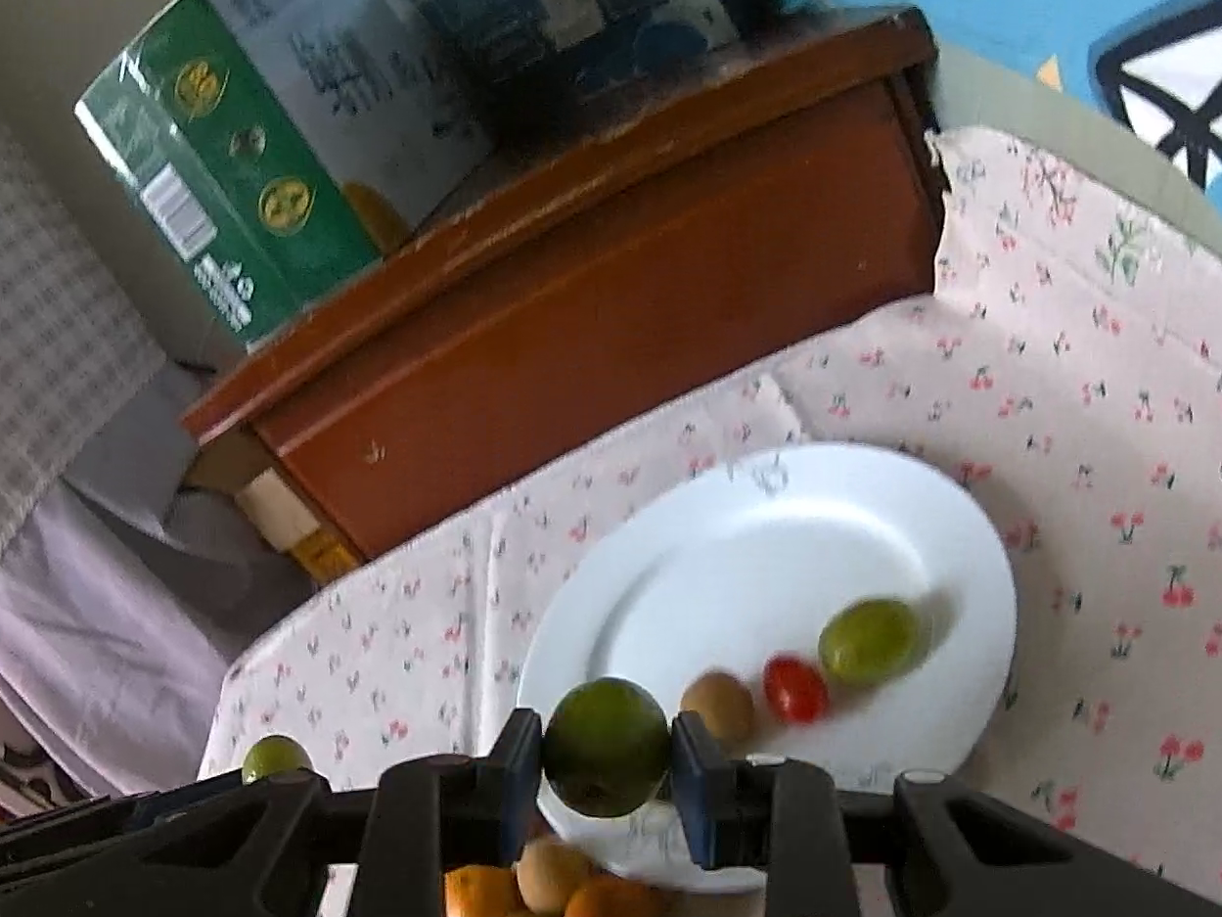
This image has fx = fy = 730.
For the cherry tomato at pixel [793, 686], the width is 2 cm.
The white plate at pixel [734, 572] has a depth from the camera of 31 cm.
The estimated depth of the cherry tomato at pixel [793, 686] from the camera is 24 cm.
